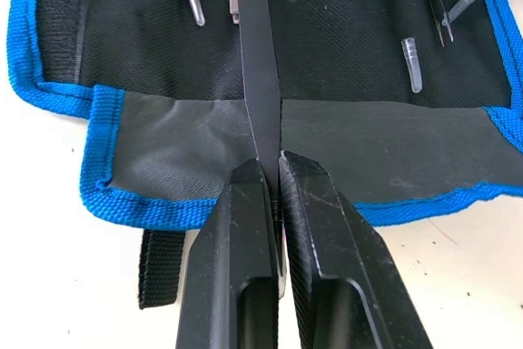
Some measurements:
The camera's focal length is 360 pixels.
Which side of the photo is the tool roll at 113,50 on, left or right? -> left
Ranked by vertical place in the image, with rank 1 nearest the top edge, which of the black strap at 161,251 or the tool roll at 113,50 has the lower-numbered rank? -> the tool roll
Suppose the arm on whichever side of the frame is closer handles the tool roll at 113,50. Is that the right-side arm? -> no
